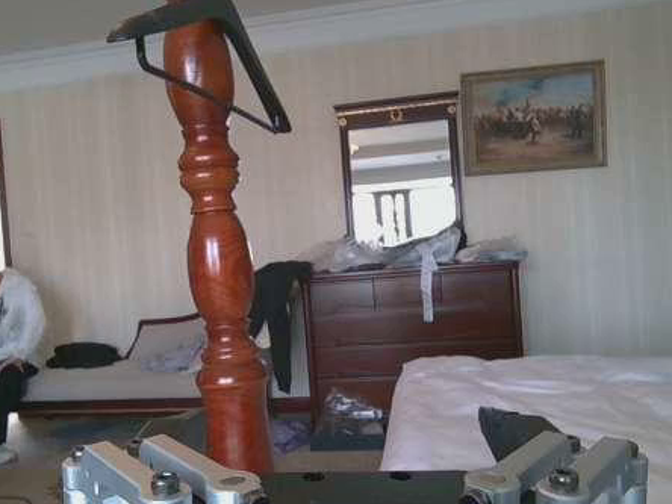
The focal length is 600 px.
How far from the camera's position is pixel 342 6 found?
3775 mm

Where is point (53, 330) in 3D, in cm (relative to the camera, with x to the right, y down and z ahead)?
(-197.0, 54.9, 405.6)

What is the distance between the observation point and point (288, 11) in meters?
3.77

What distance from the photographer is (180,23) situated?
0.59m

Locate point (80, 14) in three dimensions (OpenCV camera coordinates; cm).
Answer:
(-150.4, -140.0, 351.9)

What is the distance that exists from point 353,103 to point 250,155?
73.2 centimetres

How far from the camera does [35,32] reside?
3.73 metres

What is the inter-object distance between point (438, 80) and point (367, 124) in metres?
0.51

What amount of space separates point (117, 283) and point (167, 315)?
0.42 metres

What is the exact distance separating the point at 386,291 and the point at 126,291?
1845mm

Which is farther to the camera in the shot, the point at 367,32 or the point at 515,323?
the point at 367,32

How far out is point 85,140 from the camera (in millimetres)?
4037

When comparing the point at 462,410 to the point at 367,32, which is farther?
the point at 367,32

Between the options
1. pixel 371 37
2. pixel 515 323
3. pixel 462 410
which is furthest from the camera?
pixel 371 37

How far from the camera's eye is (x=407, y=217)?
3.69 meters

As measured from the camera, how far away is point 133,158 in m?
3.99

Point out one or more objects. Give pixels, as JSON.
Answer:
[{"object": "black wire hanger", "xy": [206, 49]}]

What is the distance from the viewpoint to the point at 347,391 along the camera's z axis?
3.30 m
